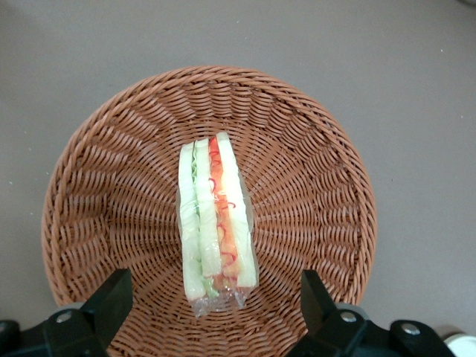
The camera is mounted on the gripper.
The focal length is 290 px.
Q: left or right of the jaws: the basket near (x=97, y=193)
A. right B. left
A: B.
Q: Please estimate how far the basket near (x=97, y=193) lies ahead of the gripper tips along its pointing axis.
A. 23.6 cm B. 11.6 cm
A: B.
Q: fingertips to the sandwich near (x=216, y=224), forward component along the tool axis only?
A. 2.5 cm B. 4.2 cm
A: B.
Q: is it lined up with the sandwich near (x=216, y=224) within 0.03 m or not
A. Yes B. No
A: A.
